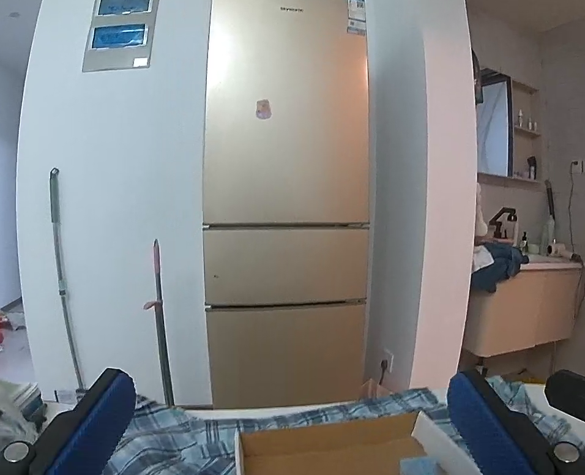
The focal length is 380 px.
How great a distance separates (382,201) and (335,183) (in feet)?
1.91

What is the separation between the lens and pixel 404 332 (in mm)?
1455

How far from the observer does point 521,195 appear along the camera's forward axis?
6.209 feet

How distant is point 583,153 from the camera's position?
1658 mm

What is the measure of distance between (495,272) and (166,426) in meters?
1.36

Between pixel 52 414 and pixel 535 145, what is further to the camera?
pixel 535 145

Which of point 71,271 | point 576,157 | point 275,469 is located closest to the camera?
point 275,469

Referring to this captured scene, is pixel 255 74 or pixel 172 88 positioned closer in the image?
pixel 255 74

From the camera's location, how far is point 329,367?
121.3cm

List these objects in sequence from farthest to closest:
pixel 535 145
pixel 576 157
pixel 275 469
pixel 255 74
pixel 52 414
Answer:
pixel 535 145 → pixel 576 157 → pixel 255 74 → pixel 52 414 → pixel 275 469

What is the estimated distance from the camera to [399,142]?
1.50 metres

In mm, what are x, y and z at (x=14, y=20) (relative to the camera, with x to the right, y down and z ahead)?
(-2038, -1654, 1861)

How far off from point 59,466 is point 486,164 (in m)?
2.29

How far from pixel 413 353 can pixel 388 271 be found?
39.5cm

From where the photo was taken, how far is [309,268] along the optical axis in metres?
1.17

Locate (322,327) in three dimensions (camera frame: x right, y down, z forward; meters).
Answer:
(0.098, 0.292, 1.195)

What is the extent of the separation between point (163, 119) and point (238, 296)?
88.8 centimetres

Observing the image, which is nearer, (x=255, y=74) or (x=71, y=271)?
(x=255, y=74)

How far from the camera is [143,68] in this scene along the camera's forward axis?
4.826 feet

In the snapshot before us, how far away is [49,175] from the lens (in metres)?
1.43

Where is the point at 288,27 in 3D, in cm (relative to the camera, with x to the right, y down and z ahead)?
(-1.3, -67.8, 108.2)

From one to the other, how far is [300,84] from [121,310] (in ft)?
3.97

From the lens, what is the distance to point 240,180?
1.10 metres
